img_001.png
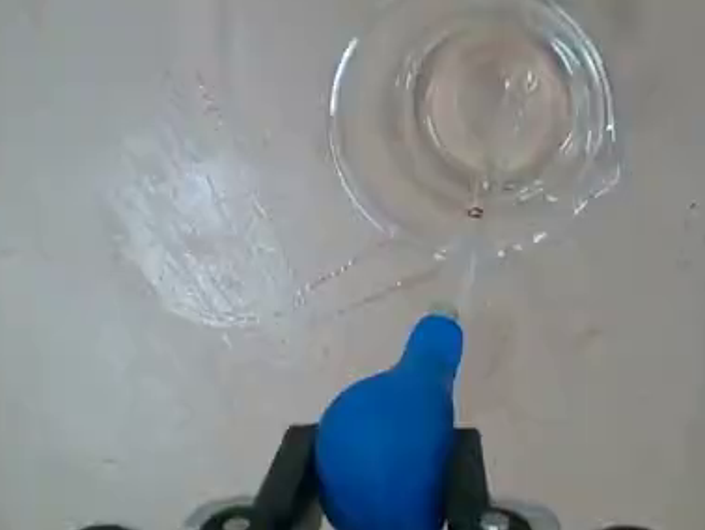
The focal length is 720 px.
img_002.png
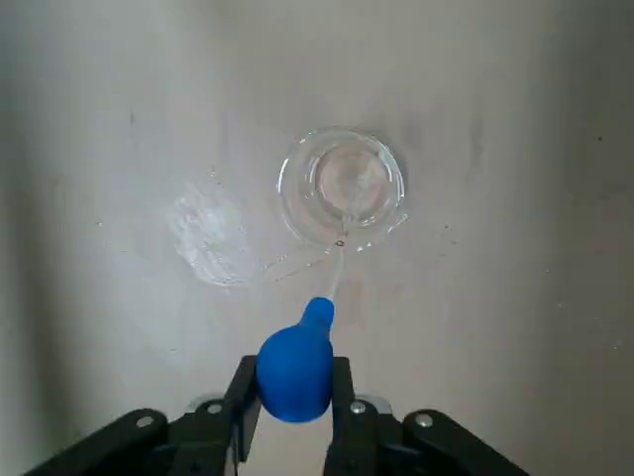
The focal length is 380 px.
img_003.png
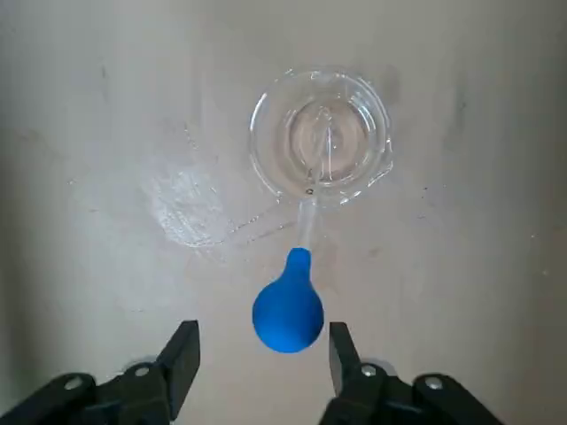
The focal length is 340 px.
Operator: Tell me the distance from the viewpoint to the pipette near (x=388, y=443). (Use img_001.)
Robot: 13.8 cm.
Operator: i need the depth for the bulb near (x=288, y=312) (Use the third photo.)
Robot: 14.9 cm.
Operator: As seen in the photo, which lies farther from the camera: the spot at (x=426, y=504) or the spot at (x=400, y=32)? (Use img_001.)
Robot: The spot at (x=400, y=32).
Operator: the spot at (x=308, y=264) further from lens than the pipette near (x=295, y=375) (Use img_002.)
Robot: Yes.
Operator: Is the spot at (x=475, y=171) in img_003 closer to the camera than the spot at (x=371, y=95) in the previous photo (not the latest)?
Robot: Yes.
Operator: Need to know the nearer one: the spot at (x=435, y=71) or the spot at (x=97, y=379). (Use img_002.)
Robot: The spot at (x=435, y=71).
